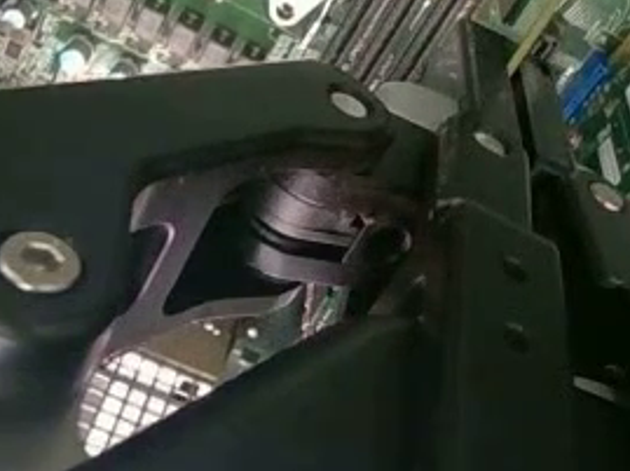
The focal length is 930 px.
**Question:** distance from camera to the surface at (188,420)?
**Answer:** 2.8 in

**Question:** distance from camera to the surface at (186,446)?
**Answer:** 2.7 in

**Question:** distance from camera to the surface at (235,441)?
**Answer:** 2.8 in

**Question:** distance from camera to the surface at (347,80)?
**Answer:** 4.8 in

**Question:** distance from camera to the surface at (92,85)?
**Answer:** 3.7 in

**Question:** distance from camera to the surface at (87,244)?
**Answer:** 3.0 in

